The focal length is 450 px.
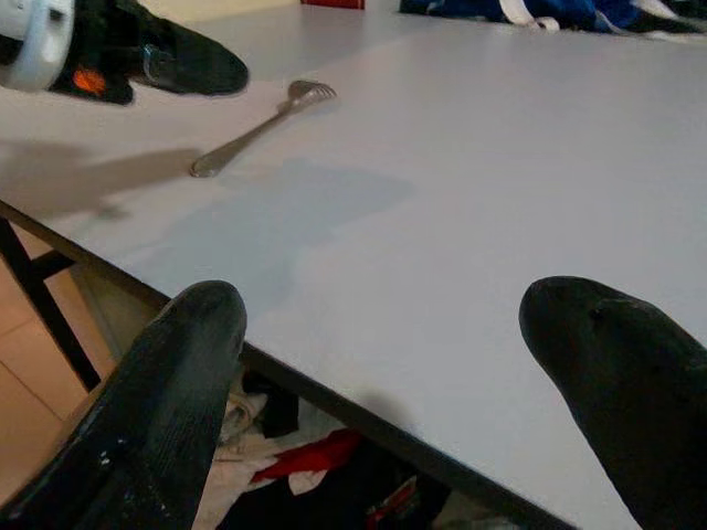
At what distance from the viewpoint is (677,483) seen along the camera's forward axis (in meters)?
0.063

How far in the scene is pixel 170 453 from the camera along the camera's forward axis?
65 millimetres

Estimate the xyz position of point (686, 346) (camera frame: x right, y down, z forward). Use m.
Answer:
(0.050, 0.013, 0.067)

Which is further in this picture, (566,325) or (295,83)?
(295,83)

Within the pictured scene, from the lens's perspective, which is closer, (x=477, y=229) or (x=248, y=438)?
(x=477, y=229)

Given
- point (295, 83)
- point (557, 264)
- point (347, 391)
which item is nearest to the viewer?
point (347, 391)

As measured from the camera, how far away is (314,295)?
0.206 metres

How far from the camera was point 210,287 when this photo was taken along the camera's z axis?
94mm

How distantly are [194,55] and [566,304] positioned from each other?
8.46 inches

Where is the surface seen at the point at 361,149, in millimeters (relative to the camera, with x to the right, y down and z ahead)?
(5, -82, 323)

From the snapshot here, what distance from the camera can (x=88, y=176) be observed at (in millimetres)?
304

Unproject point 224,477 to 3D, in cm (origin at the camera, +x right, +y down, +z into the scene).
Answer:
(-18.8, 30.9, 63.5)

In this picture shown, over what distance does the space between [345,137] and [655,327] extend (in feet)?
0.967

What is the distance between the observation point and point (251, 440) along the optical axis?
666mm

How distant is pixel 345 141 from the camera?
0.333 meters

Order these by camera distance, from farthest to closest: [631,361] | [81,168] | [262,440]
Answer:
[262,440] > [81,168] > [631,361]

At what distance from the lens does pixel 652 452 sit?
66mm

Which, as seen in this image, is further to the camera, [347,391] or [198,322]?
[347,391]

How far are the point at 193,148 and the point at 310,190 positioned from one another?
4.45 inches

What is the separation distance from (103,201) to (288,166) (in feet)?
0.393

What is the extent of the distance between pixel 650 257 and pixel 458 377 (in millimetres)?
123

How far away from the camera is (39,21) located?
0.567ft

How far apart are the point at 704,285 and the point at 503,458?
0.434 feet
